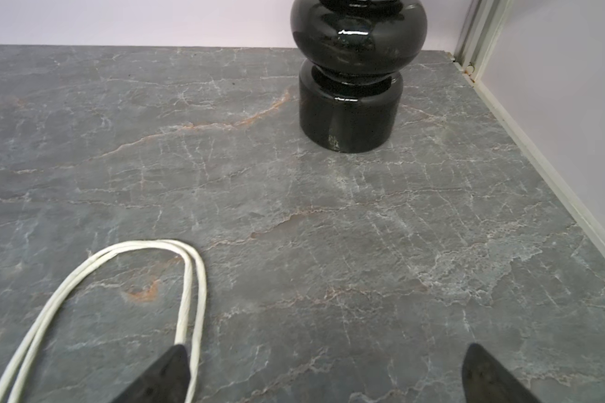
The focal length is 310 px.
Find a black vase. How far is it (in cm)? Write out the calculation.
Pixel: (356, 15)
Endpoints: (291, 23), (424, 38)
Span in the image = √((424 − 291)² + (38 − 23)²) = 134 px
Real span ≈ 9.1 cm
Distance = focal length × real span ÷ span in the image = 310 × 9.1 ÷ 134 = 21.1 cm
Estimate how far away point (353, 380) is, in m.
0.163
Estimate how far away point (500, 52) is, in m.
0.362
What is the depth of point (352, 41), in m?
0.206
